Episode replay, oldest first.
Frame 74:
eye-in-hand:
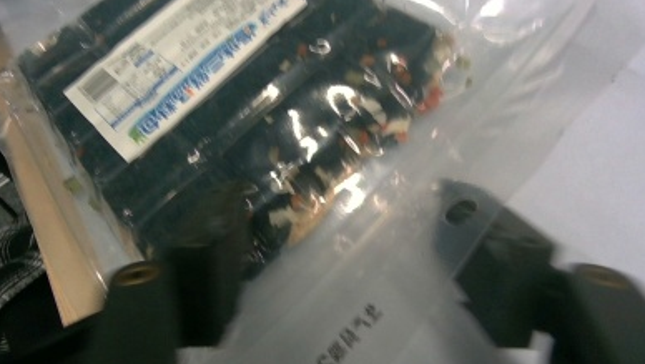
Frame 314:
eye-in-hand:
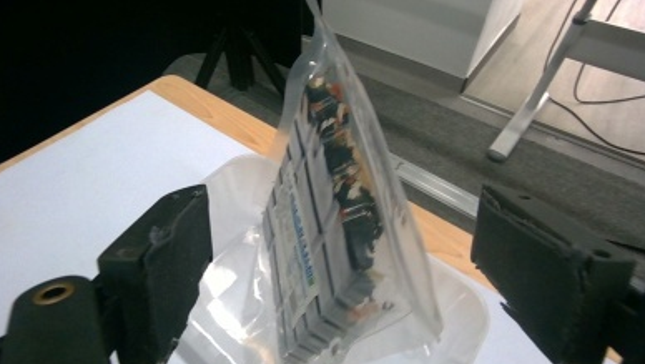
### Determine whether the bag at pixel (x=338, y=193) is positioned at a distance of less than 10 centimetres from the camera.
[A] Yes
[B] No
B

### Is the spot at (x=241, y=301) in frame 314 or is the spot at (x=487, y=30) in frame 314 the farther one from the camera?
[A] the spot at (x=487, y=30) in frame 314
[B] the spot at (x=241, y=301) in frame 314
A

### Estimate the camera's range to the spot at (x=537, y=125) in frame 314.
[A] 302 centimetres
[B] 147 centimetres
B

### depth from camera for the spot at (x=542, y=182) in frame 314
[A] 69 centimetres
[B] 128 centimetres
B

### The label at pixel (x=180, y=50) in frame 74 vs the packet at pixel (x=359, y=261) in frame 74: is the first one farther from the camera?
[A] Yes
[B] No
A

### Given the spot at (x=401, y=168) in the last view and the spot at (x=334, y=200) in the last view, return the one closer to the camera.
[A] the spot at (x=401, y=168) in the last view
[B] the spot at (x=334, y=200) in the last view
B

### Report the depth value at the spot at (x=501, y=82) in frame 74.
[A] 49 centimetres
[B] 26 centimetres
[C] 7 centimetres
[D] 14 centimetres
D

